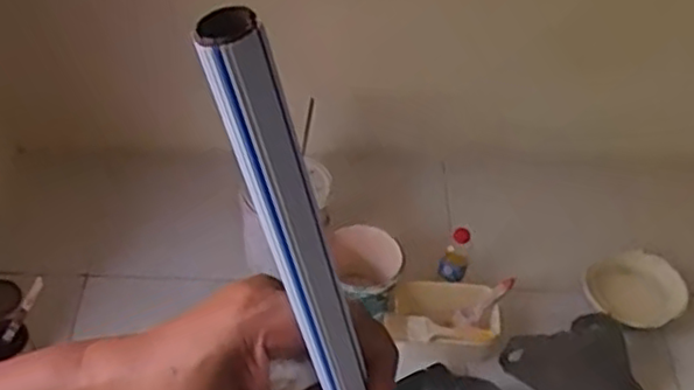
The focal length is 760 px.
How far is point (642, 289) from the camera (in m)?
1.489
